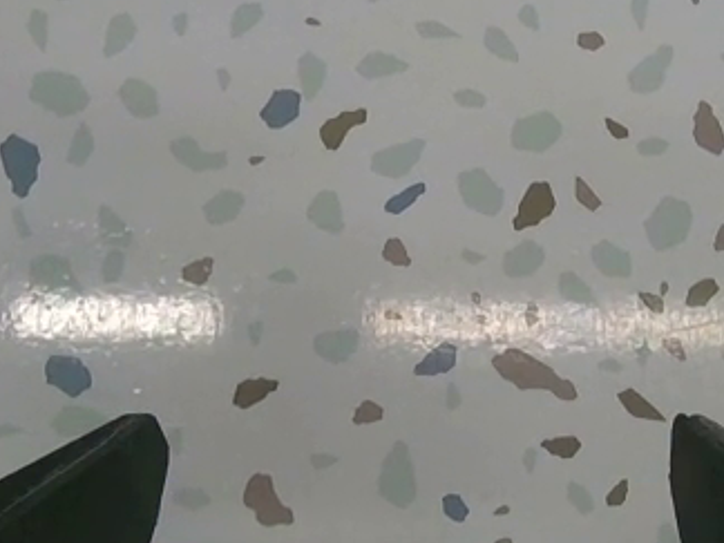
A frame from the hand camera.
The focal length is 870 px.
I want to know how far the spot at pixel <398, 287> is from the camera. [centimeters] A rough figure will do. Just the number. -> 30
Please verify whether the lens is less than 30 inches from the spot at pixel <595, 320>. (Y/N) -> Y
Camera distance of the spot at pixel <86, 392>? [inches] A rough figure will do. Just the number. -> 11
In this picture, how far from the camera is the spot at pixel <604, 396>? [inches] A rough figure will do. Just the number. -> 12
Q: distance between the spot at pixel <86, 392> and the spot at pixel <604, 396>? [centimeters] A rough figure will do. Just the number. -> 17
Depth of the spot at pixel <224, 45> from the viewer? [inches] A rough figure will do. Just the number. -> 12
